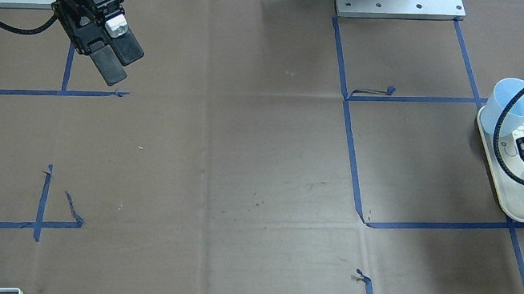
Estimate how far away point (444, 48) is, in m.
1.047
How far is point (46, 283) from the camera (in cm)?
80.0
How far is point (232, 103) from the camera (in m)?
0.963
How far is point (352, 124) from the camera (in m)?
0.953
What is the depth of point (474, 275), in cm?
83.4
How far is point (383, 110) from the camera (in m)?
0.980
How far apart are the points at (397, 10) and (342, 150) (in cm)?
33.2
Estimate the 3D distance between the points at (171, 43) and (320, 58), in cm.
27.6
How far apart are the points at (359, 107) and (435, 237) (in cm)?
25.6
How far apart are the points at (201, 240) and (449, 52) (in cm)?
58.4
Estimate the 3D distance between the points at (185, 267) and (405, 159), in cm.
39.9
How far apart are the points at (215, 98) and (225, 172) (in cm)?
14.5
